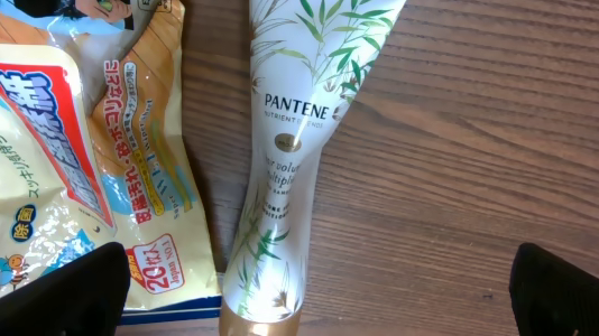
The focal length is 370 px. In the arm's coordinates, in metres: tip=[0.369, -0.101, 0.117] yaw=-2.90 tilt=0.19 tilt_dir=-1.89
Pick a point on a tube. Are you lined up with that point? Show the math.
Tube: pixel (325, 5)
Spot straight below the gripper: (294, 163)
Gap right in the picture ≈ 0.015 m
Gap up in the picture ≈ 0.068 m
Picture right, in the arm's axes = (cos(yaw), sin(yaw)) = (cos(-2.90), sin(-2.90)) = (-0.971, -0.239)
Picture up, in the arm's axes = (-sin(yaw), cos(yaw)) = (0.239, -0.971)
Move = gap right × picture right + gap up × picture up = 0.015 × (-0.971, -0.239) + 0.068 × (0.239, -0.971) = (0.002, -0.070) m
New position = tip + move = (0.369, -0.101) + (0.002, -0.070) = (0.371, -0.171) m
Distance to move = √(0.002² + (-0.070)²) = 0.070 m
Lined up (within 0.02 m)? 0.070 ≥ 0.02, so no
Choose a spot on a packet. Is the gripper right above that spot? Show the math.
Packet: pixel (68, 10)
Spot straight below the gripper: (294, 163)
Gap right in the picture ≈ -0.087 m
Gap up in the picture ≈ 0.065 m
Picture right, in the arm's axes = (cos(yaw), sin(yaw)) = (cos(-2.90), sin(-2.90)) = (-0.971, -0.239)
Picture up, in the arm's axes = (-sin(yaw), cos(yaw)) = (0.239, -0.971)
Move = gap right × picture right + gap up × picture up = -0.087 × (-0.971, -0.239) + 0.065 × (0.239, -0.971) = (0.100, -0.042) m
New position = tip + move = (0.369, -0.101) + (0.100, -0.042) = (0.469, -0.143) m
Distance to move = √(0.100² + (-0.042)²) = 0.108 m
Lined up (within 0.02 m)? 0.108 ≥ 0.02, so no
